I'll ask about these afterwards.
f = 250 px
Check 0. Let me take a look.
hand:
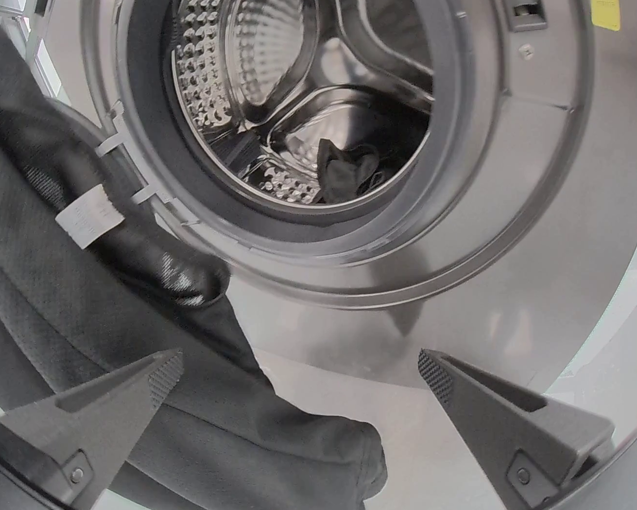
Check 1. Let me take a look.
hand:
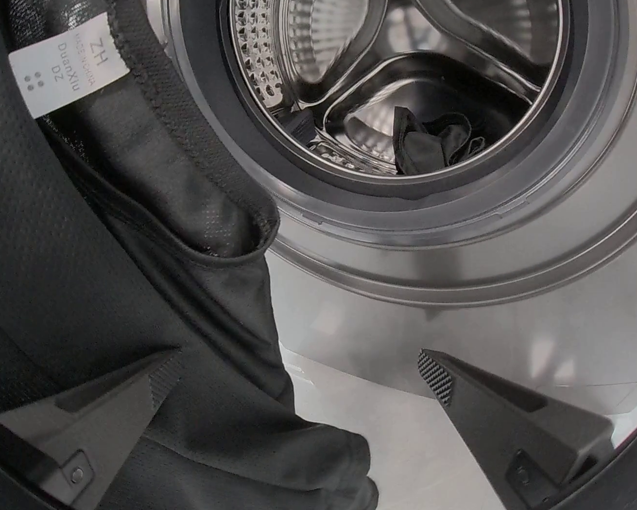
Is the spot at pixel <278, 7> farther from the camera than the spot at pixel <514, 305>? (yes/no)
Yes.
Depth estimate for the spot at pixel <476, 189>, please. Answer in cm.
Around 14.7 centimeters.
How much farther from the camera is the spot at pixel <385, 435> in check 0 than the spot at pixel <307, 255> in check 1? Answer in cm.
6.9 centimeters.
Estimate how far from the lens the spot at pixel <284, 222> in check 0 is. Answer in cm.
Around 30.7 centimeters.
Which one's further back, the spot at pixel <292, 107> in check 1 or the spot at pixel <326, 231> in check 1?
The spot at pixel <292, 107> in check 1.
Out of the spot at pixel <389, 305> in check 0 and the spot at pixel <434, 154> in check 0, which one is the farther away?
The spot at pixel <389, 305> in check 0.
